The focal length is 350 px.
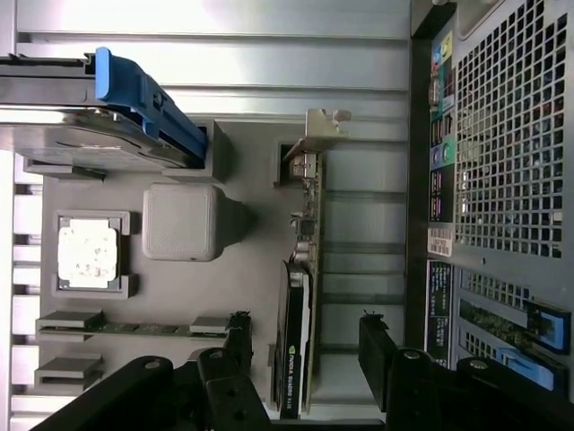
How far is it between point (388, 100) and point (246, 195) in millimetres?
133

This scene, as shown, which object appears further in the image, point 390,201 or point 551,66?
point 390,201

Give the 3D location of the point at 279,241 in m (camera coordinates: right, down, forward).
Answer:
(-0.005, 0.016, 0.272)

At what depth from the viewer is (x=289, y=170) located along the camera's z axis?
0.23 meters

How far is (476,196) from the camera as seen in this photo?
19.5cm

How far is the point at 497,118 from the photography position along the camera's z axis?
0.568ft

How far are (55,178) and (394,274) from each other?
27.3 centimetres

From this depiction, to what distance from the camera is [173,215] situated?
0.13m

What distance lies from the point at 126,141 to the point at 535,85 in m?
0.18

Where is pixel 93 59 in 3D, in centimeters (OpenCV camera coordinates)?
(-6.6, -5.5, 12.0)

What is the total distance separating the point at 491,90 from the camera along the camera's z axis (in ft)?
0.59

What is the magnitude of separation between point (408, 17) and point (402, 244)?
0.578ft

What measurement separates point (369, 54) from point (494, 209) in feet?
0.53

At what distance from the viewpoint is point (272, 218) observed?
0.891 feet

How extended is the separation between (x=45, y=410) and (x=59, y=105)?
27.7 centimetres

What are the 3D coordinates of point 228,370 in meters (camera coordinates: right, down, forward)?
(-0.015, 0.040, 0.093)

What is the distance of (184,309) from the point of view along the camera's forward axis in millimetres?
272

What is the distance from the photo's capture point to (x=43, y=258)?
0.884ft

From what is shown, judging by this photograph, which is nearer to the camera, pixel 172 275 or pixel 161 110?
pixel 161 110

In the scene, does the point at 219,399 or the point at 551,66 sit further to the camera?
the point at 551,66

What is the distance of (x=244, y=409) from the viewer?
7.5 centimetres

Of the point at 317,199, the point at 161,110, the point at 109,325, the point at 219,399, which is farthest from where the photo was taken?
the point at 109,325

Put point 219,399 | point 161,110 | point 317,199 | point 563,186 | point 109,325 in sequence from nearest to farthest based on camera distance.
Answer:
1. point 219,399
2. point 563,186
3. point 161,110
4. point 317,199
5. point 109,325
